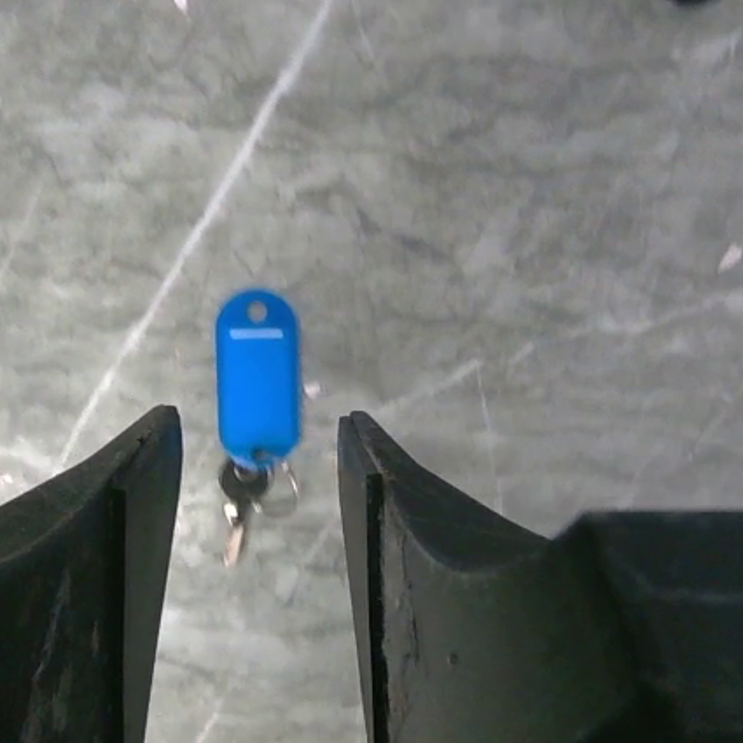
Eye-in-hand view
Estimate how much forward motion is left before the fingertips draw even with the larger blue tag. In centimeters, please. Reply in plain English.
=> Roughly 3.8 cm.
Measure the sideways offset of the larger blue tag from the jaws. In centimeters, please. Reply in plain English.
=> Should be 0.5 cm left.
